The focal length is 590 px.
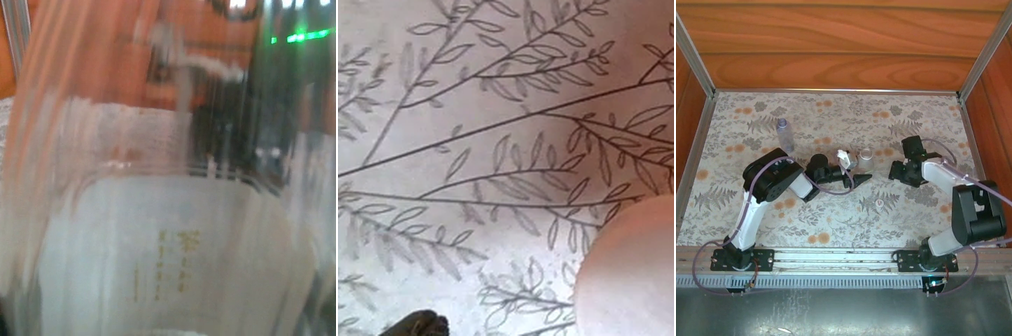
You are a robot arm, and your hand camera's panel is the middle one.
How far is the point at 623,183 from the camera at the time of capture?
0.372 ft

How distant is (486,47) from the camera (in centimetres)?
11.7

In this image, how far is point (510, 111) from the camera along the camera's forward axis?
119 millimetres

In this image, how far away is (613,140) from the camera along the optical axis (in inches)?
4.42

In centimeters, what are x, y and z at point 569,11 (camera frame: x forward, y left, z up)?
(11.0, -1.2, 2.9)

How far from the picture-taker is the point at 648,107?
0.355 feet

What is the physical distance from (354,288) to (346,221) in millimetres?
16

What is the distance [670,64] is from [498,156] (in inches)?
1.54

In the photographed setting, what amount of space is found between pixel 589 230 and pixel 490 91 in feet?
0.110

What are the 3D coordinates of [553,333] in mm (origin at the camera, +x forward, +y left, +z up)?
(127, -10, -35)

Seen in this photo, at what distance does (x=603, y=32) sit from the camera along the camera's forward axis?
0.355 feet

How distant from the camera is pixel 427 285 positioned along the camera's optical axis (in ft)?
0.444

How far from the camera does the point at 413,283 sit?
137 mm

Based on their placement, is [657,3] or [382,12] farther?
[382,12]

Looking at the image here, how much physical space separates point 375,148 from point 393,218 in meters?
0.015

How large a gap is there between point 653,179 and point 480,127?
0.036 m

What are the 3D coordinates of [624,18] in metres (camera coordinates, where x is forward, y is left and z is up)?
(0.106, -0.022, 0.027)

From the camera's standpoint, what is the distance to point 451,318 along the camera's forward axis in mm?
135

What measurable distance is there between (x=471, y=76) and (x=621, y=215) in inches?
1.58
